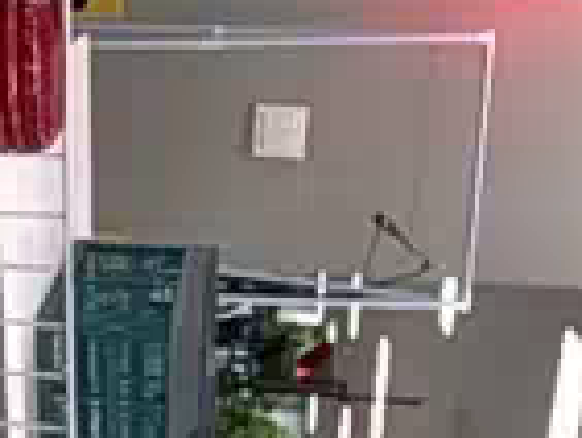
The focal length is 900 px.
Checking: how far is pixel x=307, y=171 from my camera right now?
2.10 metres
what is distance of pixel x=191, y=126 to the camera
2.06 metres
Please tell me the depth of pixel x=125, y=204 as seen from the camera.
2.13 metres
